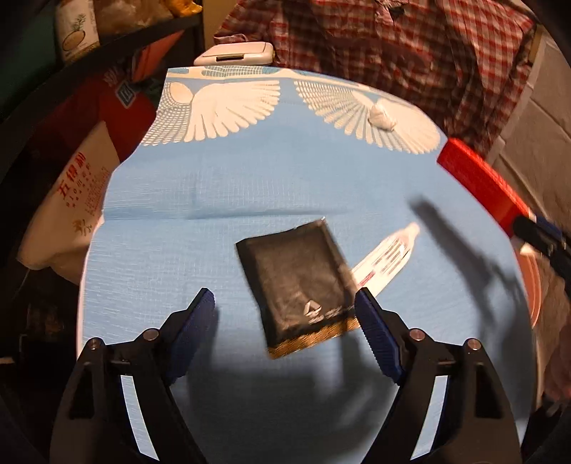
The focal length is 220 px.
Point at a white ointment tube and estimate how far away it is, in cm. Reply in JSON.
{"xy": [387, 255], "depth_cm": 16.1}
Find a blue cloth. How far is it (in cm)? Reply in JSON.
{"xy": [221, 192], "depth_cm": 17.5}
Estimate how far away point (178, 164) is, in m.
0.187
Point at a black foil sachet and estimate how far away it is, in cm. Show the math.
Position in the image: (302, 285)
Endpoints: (255, 300), (351, 271)
Size in pixels = sqrt((351 - 255)^2 + (300 - 271)^2) = 100 px
True size: about 7.0 cm
Distance = focal length * true size / size in pixels = 220 * 7.0 / 100 = 15.4 cm
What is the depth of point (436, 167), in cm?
23.9
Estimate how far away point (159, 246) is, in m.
0.147
